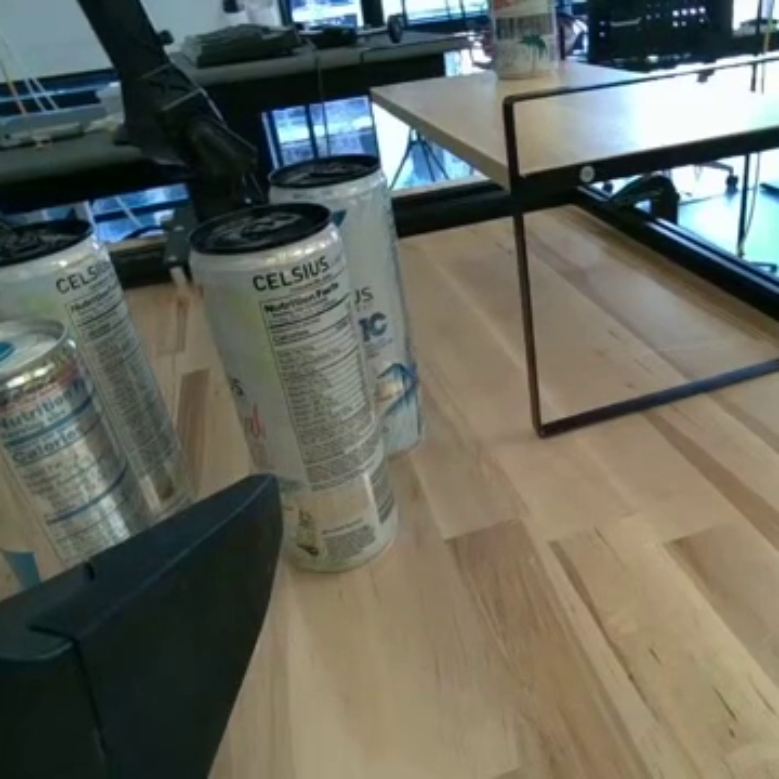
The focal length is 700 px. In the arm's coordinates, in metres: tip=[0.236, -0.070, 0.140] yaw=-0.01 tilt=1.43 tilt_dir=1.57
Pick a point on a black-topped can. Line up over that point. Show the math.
Black-topped can: pixel (33, 271)
Going straight down, the gripper lands: below the picture
Gap right in the picture ~ -0.182 m
Gap up in the picture ~ 0.165 m
Picture right, in the arm's axes = (cos(yaw), sin(yaw)) = (cos(-0.01), sin(-0.01)) = (1.000, -0.010)
Picture up, in the arm's axes = (-sin(yaw), cos(yaw)) = (0.010, 1.000)
Move = gap right * picture right + gap up * picture up = -0.182 * (1.000, -0.010) + 0.165 * (0.010, 1.000) = (-0.180, 0.167) m
Target = tip + move = (0.236, -0.070) + (-0.180, 0.167) = (0.056, 0.097) m
Distance to move = sqrt((-0.180)**2 + 0.167**2) = 0.246 m
Already lined up (within 0.02 m)? 0.246 >= 0.02, so no
